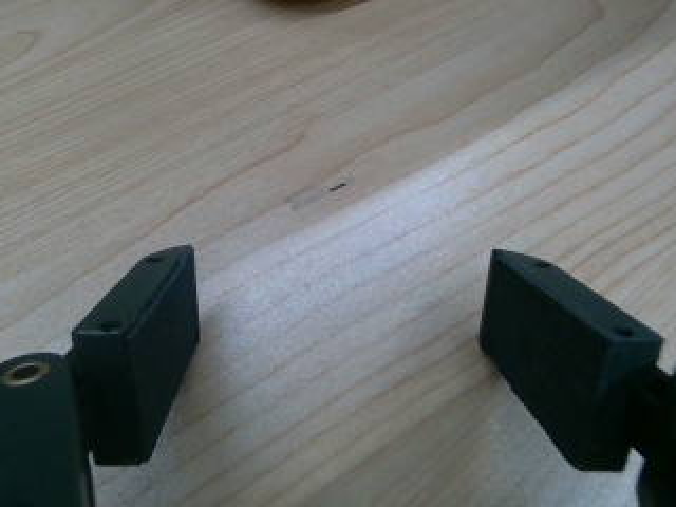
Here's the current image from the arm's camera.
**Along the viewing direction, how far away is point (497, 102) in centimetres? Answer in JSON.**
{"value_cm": 14.9}

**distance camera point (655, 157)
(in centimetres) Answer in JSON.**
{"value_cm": 14.2}

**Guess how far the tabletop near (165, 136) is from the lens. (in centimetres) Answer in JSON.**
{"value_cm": 13.2}

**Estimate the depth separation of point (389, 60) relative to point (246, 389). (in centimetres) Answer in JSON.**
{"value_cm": 5.7}

